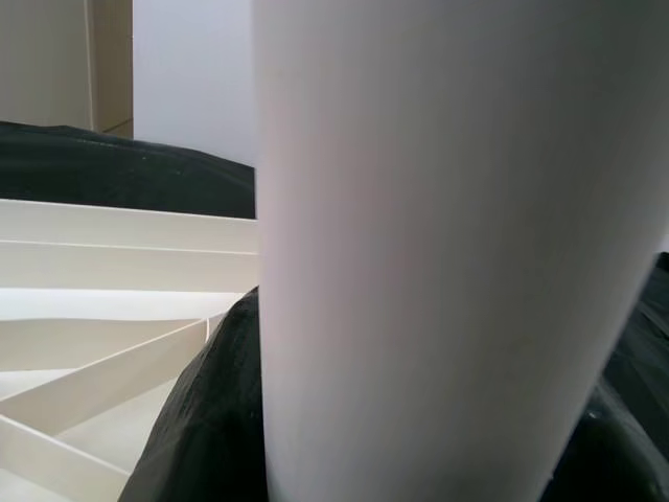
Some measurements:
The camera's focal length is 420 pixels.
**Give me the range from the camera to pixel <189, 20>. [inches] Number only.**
19.4

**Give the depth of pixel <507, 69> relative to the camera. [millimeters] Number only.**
40

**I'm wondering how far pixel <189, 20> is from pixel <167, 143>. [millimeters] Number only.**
149

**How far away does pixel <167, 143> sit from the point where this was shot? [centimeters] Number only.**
54.6

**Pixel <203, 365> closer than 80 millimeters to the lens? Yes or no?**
yes

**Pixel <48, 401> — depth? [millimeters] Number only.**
196

